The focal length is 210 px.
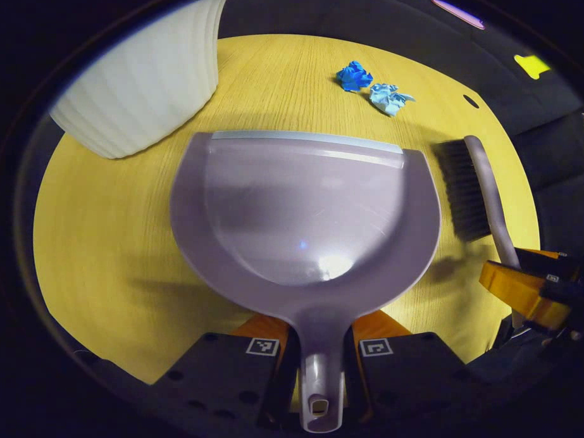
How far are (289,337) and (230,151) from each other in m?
0.161

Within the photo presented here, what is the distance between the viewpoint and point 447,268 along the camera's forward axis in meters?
0.163

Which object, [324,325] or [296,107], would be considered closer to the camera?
[324,325]

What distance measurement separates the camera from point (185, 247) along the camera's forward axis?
0.119 m

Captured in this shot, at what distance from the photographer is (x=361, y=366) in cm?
5.6

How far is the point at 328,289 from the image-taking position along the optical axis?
131mm

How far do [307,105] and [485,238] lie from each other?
0.296 meters

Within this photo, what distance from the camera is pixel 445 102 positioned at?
0.230 metres

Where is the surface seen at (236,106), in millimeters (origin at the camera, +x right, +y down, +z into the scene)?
(-67, -144, 191)

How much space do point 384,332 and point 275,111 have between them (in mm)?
237

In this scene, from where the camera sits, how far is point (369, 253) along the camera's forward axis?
14.9 cm

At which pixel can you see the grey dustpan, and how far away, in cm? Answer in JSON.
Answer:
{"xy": [307, 208], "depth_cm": 15.9}

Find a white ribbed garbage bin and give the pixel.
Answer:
(143, 75)

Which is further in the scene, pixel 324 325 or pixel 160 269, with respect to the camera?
pixel 160 269

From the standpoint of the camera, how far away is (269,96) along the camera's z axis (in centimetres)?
19.6

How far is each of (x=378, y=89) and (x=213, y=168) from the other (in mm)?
216

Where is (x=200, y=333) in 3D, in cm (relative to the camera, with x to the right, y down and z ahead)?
(-8.5, 11.1, 13.8)

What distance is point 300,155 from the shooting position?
0.162 meters

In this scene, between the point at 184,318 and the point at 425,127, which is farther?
the point at 425,127
